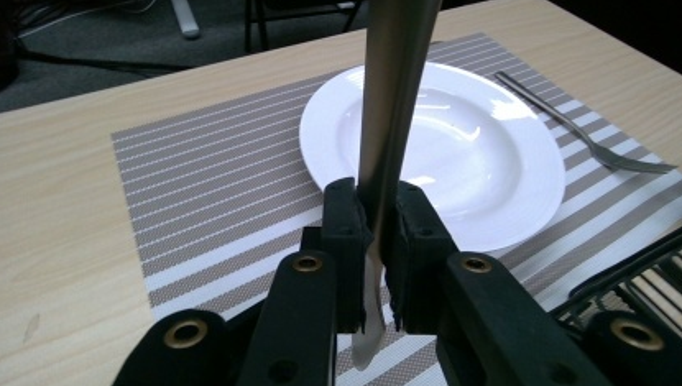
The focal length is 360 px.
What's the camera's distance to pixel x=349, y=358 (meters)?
0.215 m.
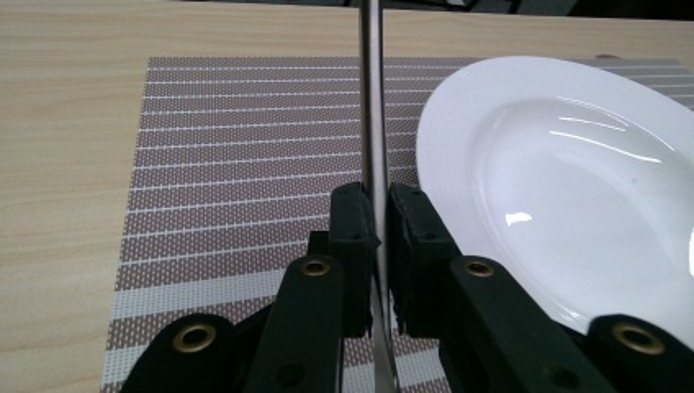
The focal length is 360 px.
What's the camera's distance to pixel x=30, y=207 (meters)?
0.157 m.
